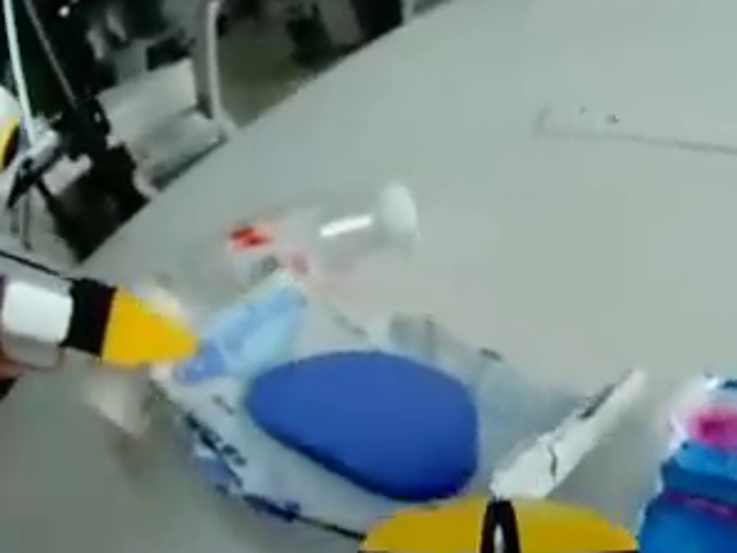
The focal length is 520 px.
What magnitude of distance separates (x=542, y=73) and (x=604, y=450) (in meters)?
0.415

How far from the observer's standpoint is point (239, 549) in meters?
0.213

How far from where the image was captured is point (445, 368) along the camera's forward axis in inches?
8.93

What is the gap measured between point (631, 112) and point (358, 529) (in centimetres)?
35.7

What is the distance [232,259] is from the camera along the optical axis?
1.022 feet

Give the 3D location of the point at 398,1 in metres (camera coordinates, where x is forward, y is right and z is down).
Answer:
(2.916, 0.118, -1.682)

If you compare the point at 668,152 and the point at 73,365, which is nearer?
the point at 668,152

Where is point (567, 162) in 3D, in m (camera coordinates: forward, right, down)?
(0.341, 0.136, -0.080)

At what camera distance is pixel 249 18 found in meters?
4.198

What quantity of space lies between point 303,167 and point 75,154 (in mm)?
383

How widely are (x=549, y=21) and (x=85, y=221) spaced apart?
1.501 metres

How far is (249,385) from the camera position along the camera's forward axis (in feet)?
0.749

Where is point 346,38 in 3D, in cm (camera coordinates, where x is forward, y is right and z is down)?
(398.6, -24.7, -192.2)

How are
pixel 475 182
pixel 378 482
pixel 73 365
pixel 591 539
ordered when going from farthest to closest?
1. pixel 73 365
2. pixel 475 182
3. pixel 378 482
4. pixel 591 539

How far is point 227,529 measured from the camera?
0.224 m

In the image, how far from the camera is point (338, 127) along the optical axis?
0.560m

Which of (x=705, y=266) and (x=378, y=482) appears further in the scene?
(x=705, y=266)

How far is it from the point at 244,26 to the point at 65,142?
13.790 feet

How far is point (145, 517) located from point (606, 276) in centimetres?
27.9

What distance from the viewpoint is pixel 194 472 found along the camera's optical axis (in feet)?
0.847

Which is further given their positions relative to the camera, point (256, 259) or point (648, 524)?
point (256, 259)

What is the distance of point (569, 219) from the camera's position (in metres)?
0.294

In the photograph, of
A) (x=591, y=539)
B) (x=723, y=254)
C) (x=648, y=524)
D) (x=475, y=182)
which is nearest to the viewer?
(x=591, y=539)
